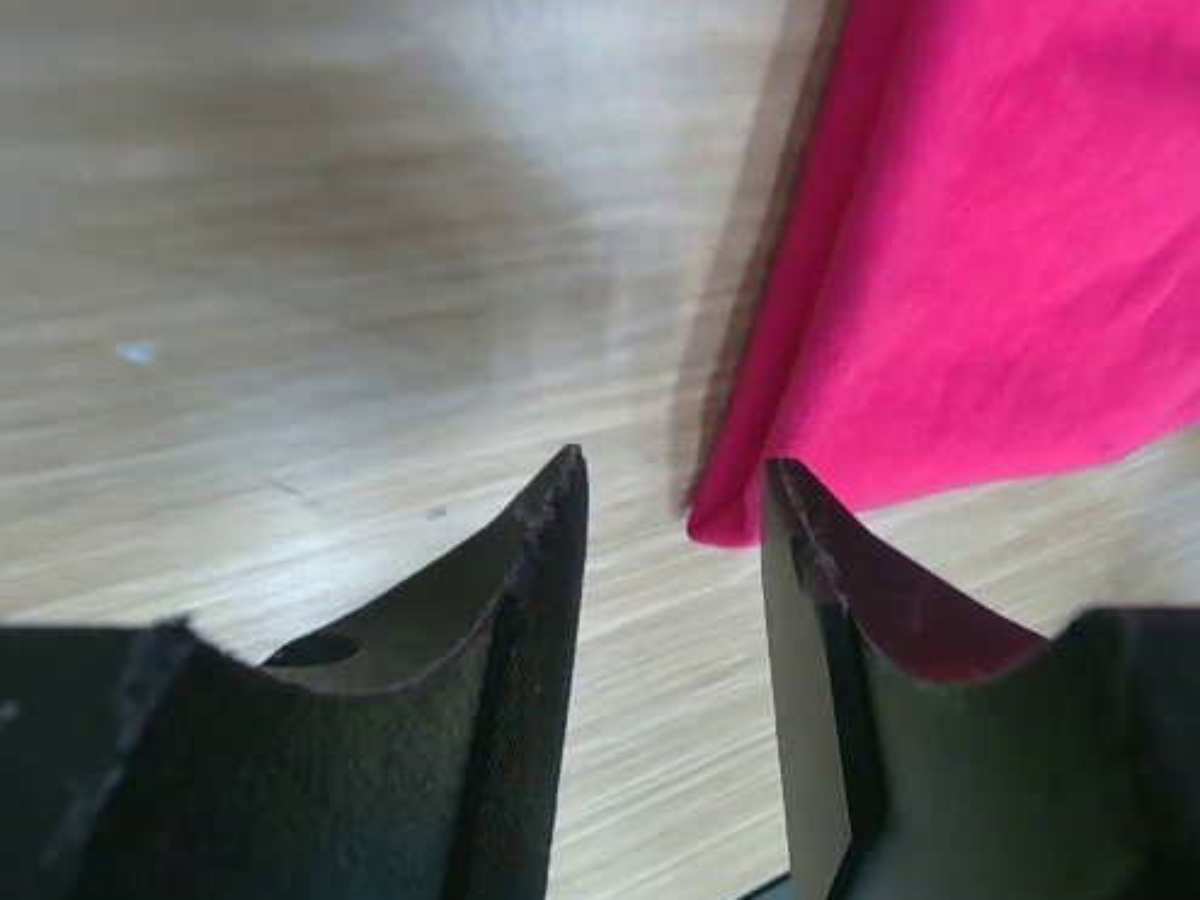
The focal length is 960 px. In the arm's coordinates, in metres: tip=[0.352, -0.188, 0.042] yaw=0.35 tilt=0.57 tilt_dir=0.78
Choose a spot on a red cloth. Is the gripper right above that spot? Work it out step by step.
Red cloth: pixel (1147, 115)
Going straight down, the gripper lands at: (599, 370)
Offset right in the image ≈ 0.098 m
Offset up in the image ≈ 0.036 m
Image right, in the arm's axes = (cos(yaw), sin(yaw)) = (cos(0.35), sin(0.35)) = (0.939, 0.343)
Image up, in the arm's axes = (-sin(yaw), cos(yaw)) = (-0.343, 0.939)
Move = offset right * image right + offset up * image up = 0.098 * (0.939, 0.343) + 0.036 * (-0.343, 0.939) = (0.080, 0.067) m
Target = tip + move = (0.352, -0.188) + (0.080, 0.067) = (0.432, -0.121) m
Distance to move = sqrt(0.080^2 + 0.067^2) = 0.104 m
Lined up (within 0.02 m)? 0.104 >= 0.02, so no
